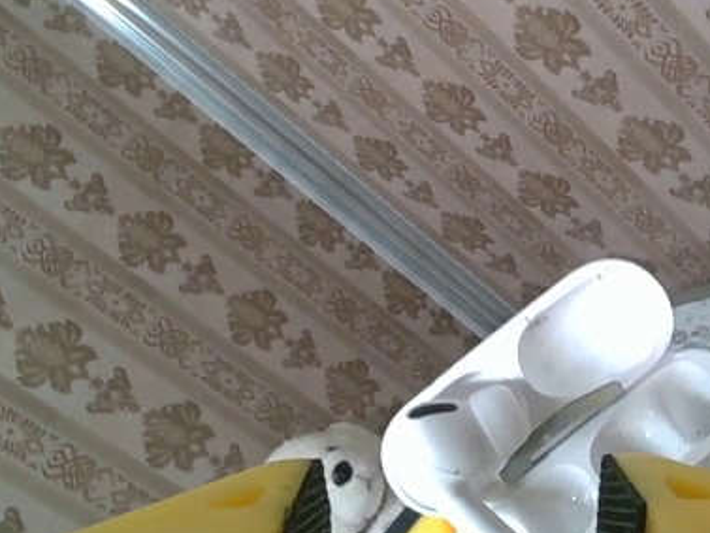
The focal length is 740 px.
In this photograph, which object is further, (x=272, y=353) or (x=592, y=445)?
(x=272, y=353)

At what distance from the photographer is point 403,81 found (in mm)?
711

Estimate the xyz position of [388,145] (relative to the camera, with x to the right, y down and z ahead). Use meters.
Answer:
(0.038, -0.132, 0.802)

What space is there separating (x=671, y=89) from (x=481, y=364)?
1.693ft

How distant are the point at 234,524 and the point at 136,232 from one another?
0.734m

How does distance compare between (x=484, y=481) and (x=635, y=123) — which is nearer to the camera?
(x=484, y=481)

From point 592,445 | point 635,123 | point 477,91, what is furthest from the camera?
point 477,91

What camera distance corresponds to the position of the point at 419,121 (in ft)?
2.447

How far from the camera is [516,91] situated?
2.125 ft

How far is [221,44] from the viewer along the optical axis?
80.1cm

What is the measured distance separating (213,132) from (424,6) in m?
0.315

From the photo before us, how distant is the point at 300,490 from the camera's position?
8.4cm

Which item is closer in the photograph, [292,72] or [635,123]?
[635,123]

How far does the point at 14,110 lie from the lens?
75.1 cm

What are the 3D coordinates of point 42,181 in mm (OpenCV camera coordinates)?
(-299, -83, 748)

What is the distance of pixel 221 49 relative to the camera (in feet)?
2.649

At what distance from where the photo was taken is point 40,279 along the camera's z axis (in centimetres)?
72.8

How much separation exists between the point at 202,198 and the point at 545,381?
0.722 metres

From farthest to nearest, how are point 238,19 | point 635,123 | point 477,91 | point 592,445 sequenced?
point 238,19 > point 477,91 > point 635,123 > point 592,445

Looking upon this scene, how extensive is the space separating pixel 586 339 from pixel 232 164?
74.5 centimetres

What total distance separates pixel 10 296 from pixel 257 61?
1.086ft

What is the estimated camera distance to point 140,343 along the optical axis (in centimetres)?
75.6

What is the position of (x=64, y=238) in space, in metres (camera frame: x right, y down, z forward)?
(-0.275, -0.029, 0.745)
